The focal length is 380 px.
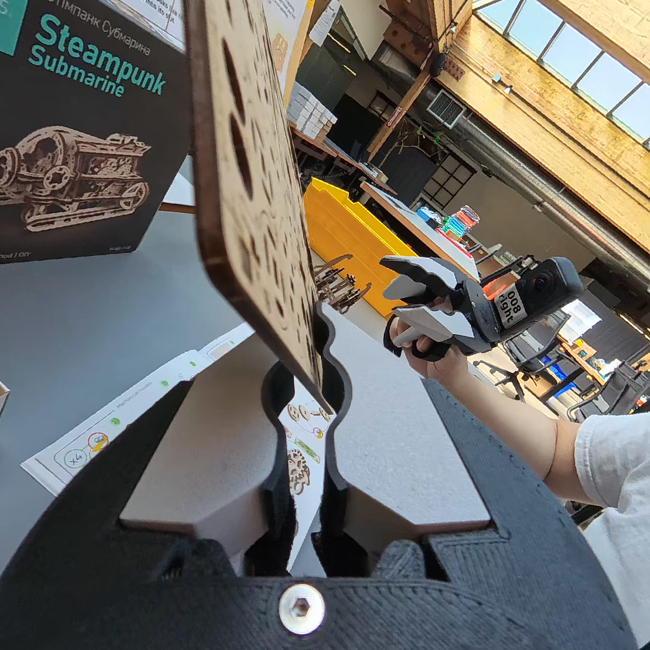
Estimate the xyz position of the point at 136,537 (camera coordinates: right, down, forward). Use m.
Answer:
(-0.031, 0.035, 0.060)

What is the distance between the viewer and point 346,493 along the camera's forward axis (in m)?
0.068

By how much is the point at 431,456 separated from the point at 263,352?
52 mm

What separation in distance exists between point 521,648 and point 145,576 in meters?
0.051

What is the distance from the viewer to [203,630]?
46 mm

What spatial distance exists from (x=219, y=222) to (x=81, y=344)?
25.3 centimetres

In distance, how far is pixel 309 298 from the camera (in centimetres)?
12.8

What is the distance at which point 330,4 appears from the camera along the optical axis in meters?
4.183

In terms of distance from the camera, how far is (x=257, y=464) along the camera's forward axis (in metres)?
0.072

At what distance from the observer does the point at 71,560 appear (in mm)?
56

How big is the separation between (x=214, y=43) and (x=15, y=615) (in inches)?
3.24

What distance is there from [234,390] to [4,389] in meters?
0.138

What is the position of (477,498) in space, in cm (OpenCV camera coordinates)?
(2.7, 3.1, 6.7)

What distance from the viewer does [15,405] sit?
0.191 metres

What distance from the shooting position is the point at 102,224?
0.302m

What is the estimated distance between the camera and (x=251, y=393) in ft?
0.296

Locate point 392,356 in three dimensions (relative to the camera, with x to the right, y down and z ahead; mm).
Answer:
(18, 9, 104)
